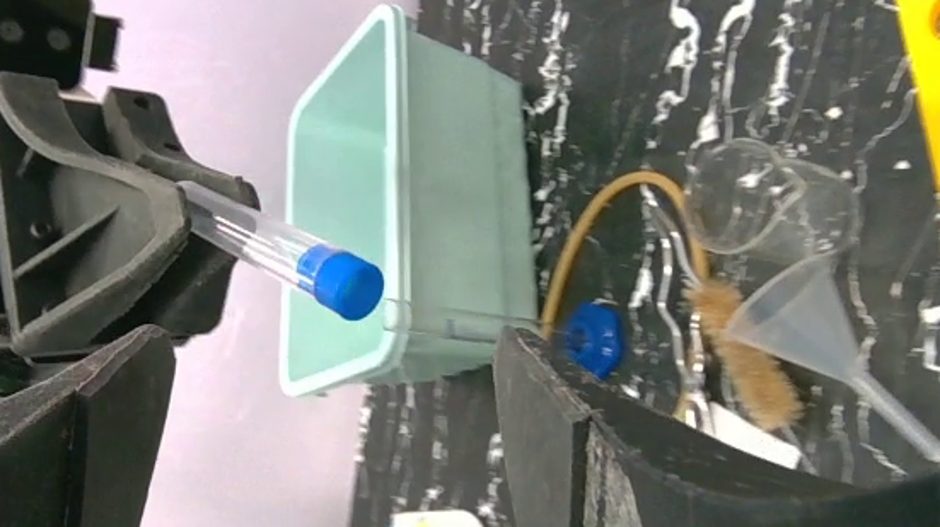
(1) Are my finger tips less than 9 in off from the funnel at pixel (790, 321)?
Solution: no
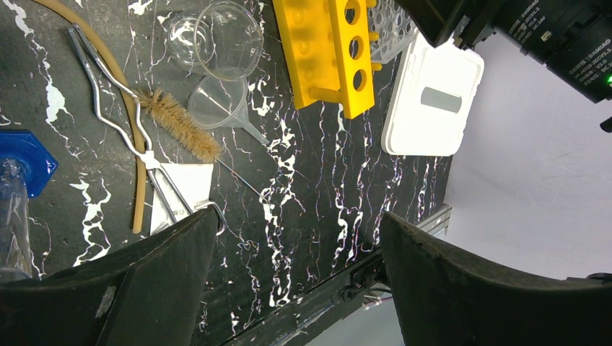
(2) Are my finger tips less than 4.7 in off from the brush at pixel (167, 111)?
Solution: no
